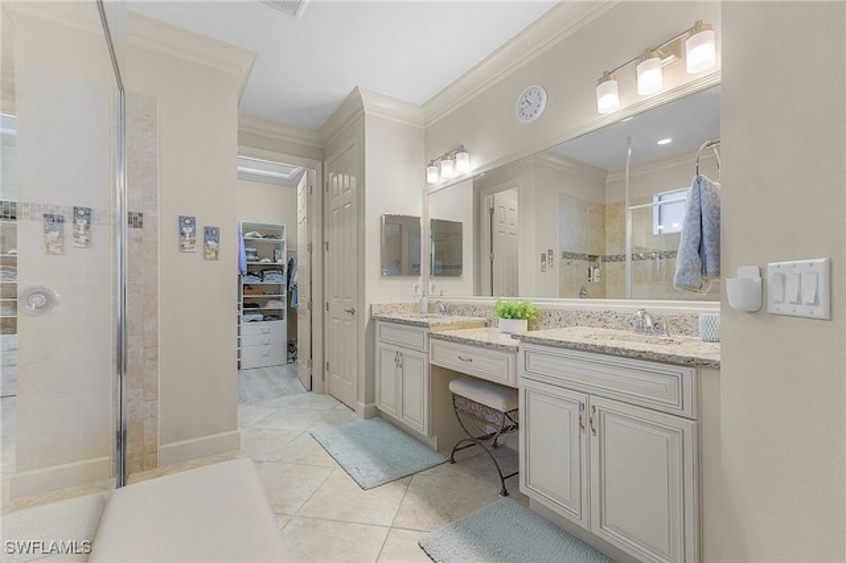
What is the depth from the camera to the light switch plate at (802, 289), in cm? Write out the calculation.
Opposite edges: (766, 289), (831, 289)
Real size across the line of sight ≈ 13.0 cm
Apparent size = 831 - 766 = 65 px
Focal length ≈ 360 px
Distance from the camera = focal length × real size / apparent size = 360 × 13.0 / 65 = 72.0 cm
